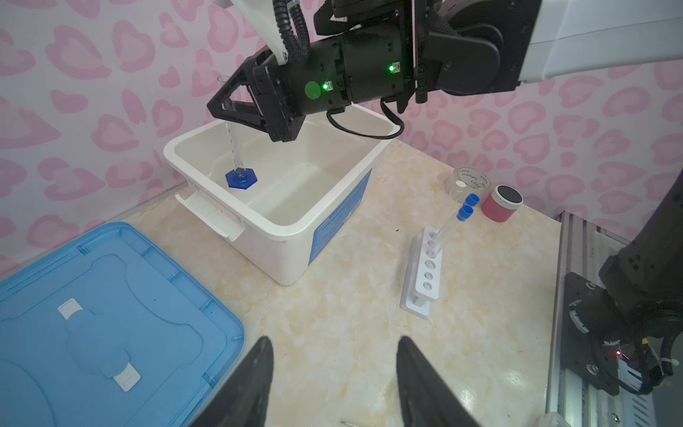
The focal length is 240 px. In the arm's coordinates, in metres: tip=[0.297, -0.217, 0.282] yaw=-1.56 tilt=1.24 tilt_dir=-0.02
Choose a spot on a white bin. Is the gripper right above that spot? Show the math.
White bin: at (288, 254)
Where the gripper would land: (305, 425)
Offset right in the image ≈ -0.036 m
Offset up in the image ≈ 0.153 m
Image right, in the arm's axes = (cos(yaw), sin(yaw)) = (cos(-1.56), sin(-1.56)) = (0.011, -1.000)
Image up, in the arm's axes = (-sin(yaw), cos(yaw)) = (1.000, 0.011)
Move = offset right × image right + offset up × image up = -0.036 × (0.011, -1.000) + 0.153 × (1.000, 0.011) = (0.153, 0.038) m
Goal = tip + move = (0.297, -0.217) + (0.153, 0.038) = (0.450, -0.179) m
Distance to move = √(0.153² + 0.038²) = 0.158 m
Lined up (within 0.02 m)? 0.158 ≥ 0.02, so no
